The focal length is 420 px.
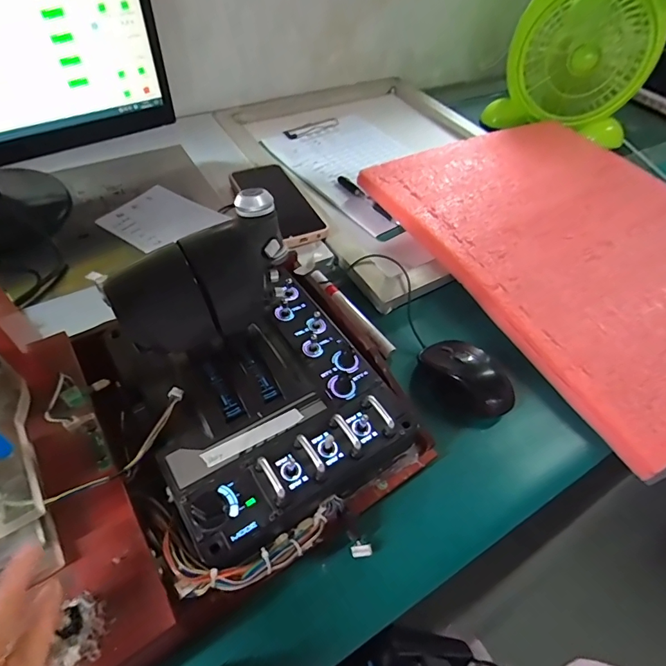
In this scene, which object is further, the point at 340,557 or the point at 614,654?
the point at 614,654

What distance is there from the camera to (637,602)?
129.0 centimetres

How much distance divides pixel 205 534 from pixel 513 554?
151.4cm

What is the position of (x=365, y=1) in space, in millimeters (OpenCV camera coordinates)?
(61, -626, 787)

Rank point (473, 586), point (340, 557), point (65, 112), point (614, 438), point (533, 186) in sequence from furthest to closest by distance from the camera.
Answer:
point (473, 586) → point (533, 186) → point (65, 112) → point (614, 438) → point (340, 557)

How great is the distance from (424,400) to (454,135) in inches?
22.84

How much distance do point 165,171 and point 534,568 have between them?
5.311ft

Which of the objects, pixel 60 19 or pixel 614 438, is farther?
pixel 60 19

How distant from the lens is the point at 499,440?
0.414 meters

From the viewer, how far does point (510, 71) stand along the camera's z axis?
2.504 ft

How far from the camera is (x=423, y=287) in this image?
0.499 metres

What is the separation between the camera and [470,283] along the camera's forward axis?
0.489m

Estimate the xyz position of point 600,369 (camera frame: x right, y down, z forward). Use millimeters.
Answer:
(276, 38, 430)

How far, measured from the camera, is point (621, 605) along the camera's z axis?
1.319 m

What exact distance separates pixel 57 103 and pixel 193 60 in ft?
0.877

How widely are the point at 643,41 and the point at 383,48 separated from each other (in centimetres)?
45.7

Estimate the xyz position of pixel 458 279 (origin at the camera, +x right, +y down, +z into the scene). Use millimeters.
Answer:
(151, -64, 503)

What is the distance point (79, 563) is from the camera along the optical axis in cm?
25.0

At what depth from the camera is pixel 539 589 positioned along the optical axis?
56.30 inches

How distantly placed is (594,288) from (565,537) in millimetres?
1199

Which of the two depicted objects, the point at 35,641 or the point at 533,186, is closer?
the point at 35,641

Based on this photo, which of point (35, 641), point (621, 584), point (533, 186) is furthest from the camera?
point (621, 584)

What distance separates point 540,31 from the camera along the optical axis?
0.780 meters
